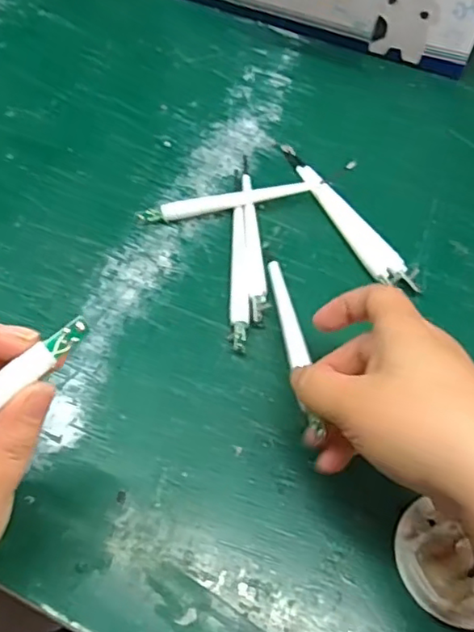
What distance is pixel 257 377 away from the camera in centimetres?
35.0

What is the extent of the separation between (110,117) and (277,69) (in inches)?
6.09

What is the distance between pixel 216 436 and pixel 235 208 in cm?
16.7

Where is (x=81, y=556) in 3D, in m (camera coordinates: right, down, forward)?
(-0.077, 0.118, 0.294)

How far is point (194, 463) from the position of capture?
0.321 m

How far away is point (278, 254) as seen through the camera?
40.2cm

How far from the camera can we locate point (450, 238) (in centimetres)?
42.1

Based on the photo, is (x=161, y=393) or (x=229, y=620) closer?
(x=229, y=620)

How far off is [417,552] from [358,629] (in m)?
0.045

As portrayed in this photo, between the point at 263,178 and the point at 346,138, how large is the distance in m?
0.085

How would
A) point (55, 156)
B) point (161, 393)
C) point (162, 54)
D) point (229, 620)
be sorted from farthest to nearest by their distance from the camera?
point (162, 54), point (55, 156), point (161, 393), point (229, 620)

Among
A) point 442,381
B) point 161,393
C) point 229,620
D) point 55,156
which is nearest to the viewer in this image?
point 442,381

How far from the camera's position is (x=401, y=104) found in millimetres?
495

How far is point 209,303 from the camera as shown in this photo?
37.7cm

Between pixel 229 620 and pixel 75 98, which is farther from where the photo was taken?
pixel 75 98

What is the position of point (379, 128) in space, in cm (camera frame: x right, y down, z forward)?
(11.6, -15.3, 47.8)

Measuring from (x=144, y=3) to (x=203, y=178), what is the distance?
23.7 cm

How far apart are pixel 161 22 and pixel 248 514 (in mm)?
446

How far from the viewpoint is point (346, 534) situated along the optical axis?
305mm

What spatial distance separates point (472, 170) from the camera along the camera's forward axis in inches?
17.97

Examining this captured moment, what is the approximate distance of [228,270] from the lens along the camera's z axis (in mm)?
390

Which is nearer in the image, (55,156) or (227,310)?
(227,310)

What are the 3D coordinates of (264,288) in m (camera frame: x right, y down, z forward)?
(0.017, -0.018, 0.377)
